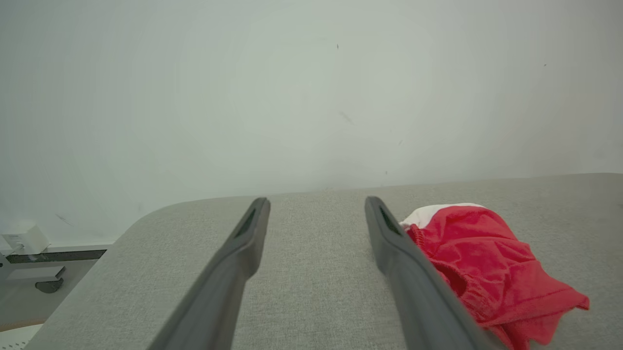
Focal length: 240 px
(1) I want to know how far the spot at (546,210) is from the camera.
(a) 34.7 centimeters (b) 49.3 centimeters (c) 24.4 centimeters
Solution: a
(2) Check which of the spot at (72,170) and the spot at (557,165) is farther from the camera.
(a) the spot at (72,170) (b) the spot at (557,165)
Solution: b
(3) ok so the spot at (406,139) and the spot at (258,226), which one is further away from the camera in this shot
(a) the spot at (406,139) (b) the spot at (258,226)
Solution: a
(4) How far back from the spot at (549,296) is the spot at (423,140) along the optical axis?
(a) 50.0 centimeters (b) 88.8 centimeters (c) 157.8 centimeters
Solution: a
